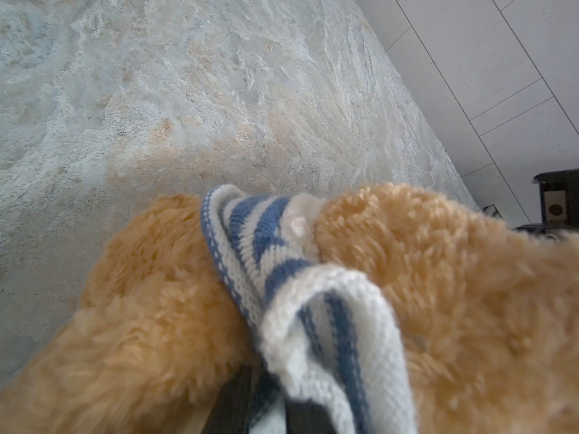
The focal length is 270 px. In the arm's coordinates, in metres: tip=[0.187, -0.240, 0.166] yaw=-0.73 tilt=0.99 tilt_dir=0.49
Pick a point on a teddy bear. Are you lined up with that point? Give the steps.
Teddy bear: at (534, 322)
Going straight down, the gripper lands at: (170, 357)
Error right in the picture ≈ 0.047 m
Error up in the picture ≈ 0.011 m
Picture right, in the arm's axes = (cos(yaw), sin(yaw)) = (cos(-0.73), sin(-0.73)) = (0.745, -0.667)
Picture up, in the arm's axes = (-sin(yaw), cos(yaw)) = (0.667, 0.745)
Move = error right × picture right + error up × picture up = 0.047 × (0.745, -0.667) + 0.011 × (0.667, 0.745) = (0.042, -0.023) m
New position = tip + move = (0.187, -0.240) + (0.042, -0.023) = (0.229, -0.263) m
Length of the move = √(0.042² + (-0.023)²) = 0.048 m
Lined up (within 0.02 m)? 0.048 ≥ 0.02, so no
